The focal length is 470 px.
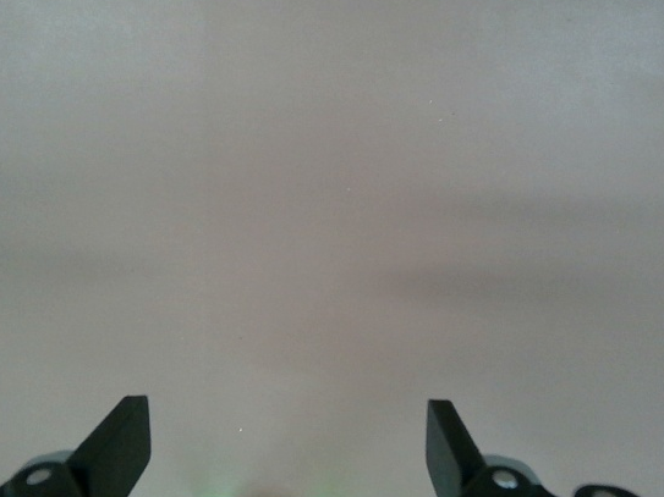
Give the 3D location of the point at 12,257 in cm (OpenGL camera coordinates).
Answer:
(-38.6, -1.0, -56.0)

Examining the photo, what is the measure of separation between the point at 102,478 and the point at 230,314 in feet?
1.58

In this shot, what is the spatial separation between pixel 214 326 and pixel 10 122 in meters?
0.33

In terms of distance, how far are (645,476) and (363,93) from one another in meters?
0.68

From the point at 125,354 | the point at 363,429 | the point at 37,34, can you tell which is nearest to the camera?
the point at 37,34

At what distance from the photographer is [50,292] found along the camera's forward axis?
57.6 cm

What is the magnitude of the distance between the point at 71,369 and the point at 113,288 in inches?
5.25

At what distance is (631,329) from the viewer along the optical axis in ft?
2.03

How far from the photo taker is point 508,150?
21.31 inches

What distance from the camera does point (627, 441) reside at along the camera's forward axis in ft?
2.21

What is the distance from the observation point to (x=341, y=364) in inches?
24.47

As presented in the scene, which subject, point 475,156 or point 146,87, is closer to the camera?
point 146,87

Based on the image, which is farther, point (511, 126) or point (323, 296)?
point (323, 296)

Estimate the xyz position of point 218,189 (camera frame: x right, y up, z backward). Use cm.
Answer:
(-13.2, 6.8, -54.4)

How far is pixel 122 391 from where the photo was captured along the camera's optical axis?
62.4 centimetres

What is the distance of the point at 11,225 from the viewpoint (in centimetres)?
54.8

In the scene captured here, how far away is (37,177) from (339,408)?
47.1cm

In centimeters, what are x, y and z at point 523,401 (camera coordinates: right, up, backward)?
(26.0, -20.7, -64.8)

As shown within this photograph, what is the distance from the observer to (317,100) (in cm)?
51.7

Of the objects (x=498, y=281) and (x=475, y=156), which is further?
(x=498, y=281)

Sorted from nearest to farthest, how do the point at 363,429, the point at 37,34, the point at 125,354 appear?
the point at 37,34, the point at 125,354, the point at 363,429

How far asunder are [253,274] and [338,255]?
0.10m

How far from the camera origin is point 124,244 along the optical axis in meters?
0.56
